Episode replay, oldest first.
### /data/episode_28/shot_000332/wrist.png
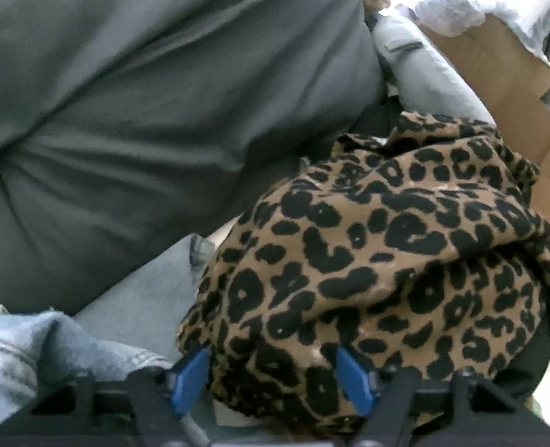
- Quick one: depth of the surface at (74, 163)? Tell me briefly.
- The surface at (74, 163) sits 21.4cm from the camera.
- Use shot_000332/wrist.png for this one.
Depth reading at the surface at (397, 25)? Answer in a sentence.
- The camera sees the surface at (397, 25) at a depth of 32.4cm.
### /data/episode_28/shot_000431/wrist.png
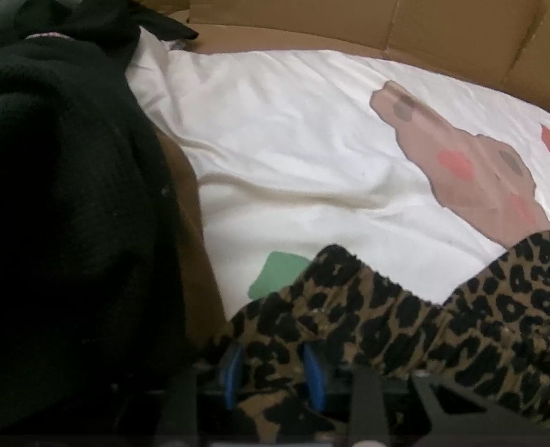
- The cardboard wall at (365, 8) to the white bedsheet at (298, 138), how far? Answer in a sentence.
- The cardboard wall at (365, 8) and the white bedsheet at (298, 138) sit about 29.7cm from each other.
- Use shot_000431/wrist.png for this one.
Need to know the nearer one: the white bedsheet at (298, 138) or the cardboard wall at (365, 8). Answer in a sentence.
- Between the white bedsheet at (298, 138) and the cardboard wall at (365, 8), the one more in the foreground is the white bedsheet.
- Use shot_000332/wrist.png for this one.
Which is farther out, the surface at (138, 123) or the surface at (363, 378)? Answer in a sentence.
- Between the surface at (363, 378) and the surface at (138, 123), the one that lies farther from the camera is the surface at (138, 123).
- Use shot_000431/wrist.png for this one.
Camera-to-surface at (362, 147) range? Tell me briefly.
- The camera depth at the surface at (362, 147) is 25.5cm.
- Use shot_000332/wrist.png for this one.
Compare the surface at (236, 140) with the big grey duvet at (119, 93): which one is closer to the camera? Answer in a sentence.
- Of the two, the surface at (236, 140) and the big grey duvet at (119, 93), the one nearest the camera is the big grey duvet at (119, 93).
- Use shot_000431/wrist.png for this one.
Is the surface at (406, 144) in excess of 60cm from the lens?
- no
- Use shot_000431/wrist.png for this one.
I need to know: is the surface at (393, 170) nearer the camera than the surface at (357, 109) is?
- yes
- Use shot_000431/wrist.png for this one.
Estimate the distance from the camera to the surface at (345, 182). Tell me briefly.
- The camera is separated from the surface at (345, 182) by 22.2cm.
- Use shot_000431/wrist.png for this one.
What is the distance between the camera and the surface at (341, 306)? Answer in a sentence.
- By my estimate, the surface at (341, 306) is 16.1cm from the camera.
